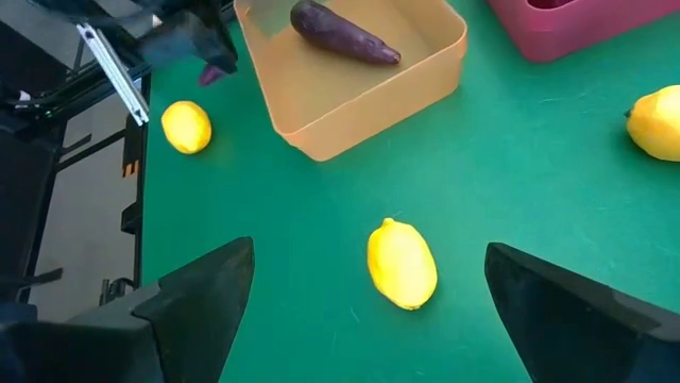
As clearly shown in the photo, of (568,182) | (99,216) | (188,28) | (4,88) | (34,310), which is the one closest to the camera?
(568,182)

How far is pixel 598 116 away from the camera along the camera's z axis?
280 mm

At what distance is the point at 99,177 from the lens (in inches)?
78.72

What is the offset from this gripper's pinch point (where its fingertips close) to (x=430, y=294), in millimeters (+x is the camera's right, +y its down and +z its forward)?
(53, 53, 137)

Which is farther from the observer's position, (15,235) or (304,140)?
(15,235)

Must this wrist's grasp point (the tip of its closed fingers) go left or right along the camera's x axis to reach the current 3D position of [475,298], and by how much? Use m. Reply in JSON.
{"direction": "right", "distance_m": 0.090}

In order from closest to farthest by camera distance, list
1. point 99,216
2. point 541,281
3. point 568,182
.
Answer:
point 541,281
point 568,182
point 99,216

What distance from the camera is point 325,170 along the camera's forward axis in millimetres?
354

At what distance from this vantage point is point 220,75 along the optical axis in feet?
1.342

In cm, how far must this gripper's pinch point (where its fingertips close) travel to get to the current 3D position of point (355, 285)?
19.5

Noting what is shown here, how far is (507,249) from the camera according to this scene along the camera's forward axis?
9.9 centimetres

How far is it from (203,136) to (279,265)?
19.2 centimetres

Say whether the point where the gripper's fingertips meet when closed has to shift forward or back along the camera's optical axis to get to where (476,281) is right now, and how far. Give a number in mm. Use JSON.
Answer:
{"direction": "forward", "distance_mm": 154}

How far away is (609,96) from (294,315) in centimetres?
32.4

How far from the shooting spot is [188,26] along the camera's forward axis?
29.3 cm

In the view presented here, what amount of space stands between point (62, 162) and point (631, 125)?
2.848 metres

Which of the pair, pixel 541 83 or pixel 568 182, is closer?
pixel 568 182

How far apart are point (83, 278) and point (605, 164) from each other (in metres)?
2.104

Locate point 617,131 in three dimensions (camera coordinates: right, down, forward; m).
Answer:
(0.218, -0.049, 0.270)

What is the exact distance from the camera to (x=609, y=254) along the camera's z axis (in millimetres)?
239

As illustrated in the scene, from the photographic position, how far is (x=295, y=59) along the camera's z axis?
43.9 cm

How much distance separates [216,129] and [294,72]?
4.85 inches

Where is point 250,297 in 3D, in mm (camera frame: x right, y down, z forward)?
(-87, 98, 326)

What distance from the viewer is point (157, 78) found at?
54.4 centimetres

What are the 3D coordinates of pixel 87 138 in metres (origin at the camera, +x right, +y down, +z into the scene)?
(-1.667, -0.360, 2.240)

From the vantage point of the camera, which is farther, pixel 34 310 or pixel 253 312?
pixel 34 310

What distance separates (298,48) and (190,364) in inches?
17.22
